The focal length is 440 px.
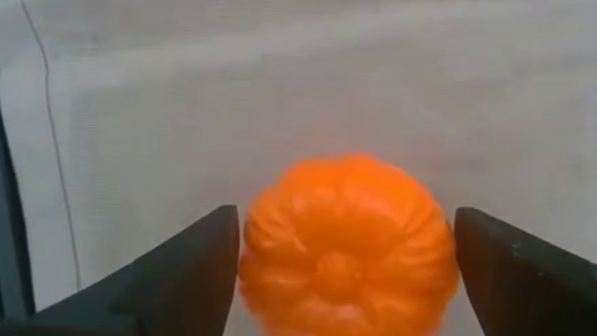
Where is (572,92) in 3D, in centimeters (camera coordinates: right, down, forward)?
(8.2, -2.2, 12.7)

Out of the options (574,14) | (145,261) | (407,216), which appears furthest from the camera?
(574,14)

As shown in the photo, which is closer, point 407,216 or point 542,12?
point 407,216

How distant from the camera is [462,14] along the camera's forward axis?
5.02 inches

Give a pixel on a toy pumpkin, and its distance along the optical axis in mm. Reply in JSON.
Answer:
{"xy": [343, 258], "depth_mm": 96}

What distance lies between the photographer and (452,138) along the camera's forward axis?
12.8 cm

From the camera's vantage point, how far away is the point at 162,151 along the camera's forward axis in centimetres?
13.1

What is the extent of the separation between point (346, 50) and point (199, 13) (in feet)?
0.15

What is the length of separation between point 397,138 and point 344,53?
1.16 inches

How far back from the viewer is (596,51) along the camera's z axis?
12.6cm

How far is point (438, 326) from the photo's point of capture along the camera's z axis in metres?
0.10

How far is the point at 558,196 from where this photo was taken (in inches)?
5.03

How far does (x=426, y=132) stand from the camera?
0.422ft

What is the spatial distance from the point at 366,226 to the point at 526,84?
0.238 ft

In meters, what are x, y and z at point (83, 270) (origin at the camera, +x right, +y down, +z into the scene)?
(-0.063, 0.030, 0.132)

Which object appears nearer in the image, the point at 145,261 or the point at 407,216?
the point at 145,261

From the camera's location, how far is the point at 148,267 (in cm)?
7.2

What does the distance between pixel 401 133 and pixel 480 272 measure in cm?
4.8
